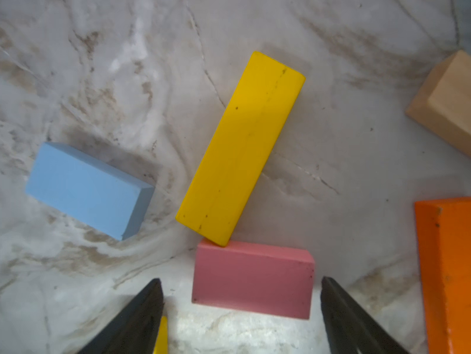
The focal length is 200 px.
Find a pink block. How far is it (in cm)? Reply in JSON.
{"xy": [252, 275], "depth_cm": 9.9}
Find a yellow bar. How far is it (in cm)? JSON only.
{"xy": [240, 147], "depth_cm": 9.9}
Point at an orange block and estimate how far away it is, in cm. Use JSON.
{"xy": [465, 275], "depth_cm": 9.3}
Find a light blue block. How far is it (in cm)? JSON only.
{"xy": [87, 190], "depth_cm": 10.4}
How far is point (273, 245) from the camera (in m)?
0.113
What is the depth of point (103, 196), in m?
0.103
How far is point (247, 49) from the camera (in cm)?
11.3
